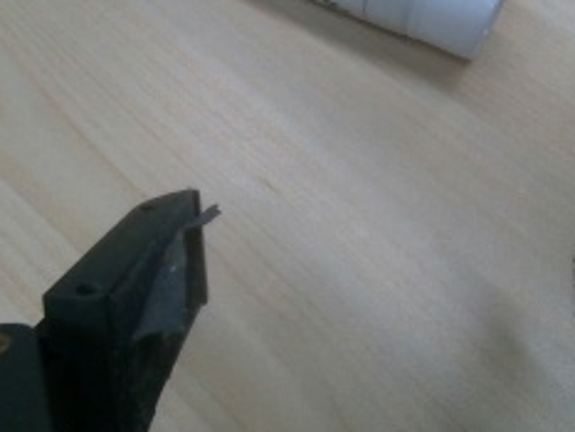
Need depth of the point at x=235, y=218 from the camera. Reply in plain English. The depth is 5.3 inches.
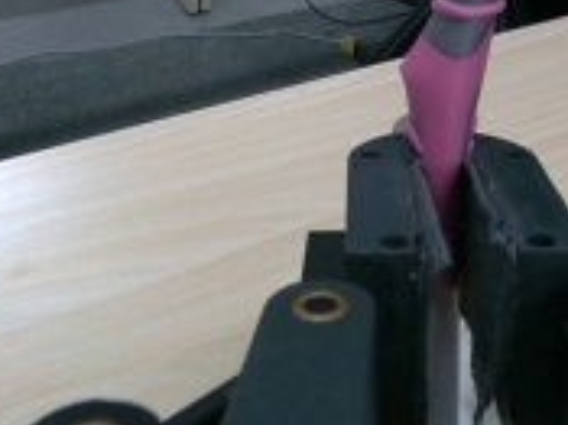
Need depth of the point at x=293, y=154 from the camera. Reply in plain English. The depth is 17.2 inches.
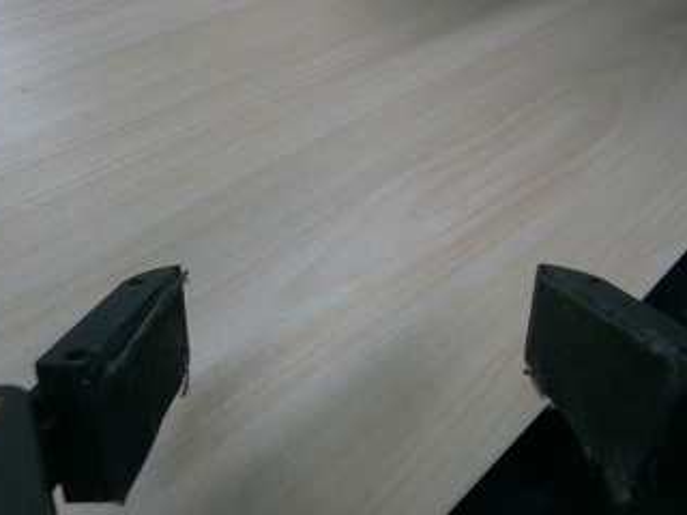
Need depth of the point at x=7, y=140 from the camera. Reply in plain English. The depth is 5.6 inches.
